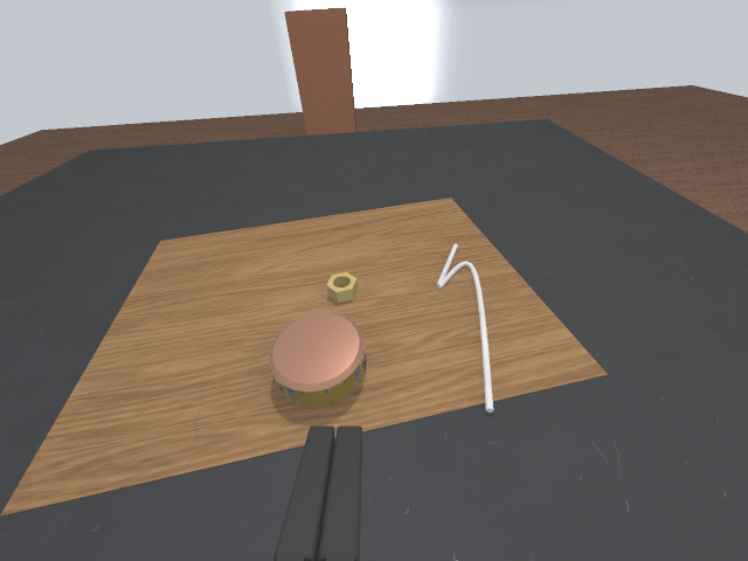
Operator: Is the separation between the nut and the tool tip below 59 cm?
Robot: Yes
Operator: Is the separation between the can and the tool tip below 20 cm?
Robot: Yes
Operator: Is the separation between the surface at 685,291 and the tool tip below 30 cm?
Robot: No
Operator: Is the separation between the surface at 205,438 and the tool tip below 10 cm?
Robot: No
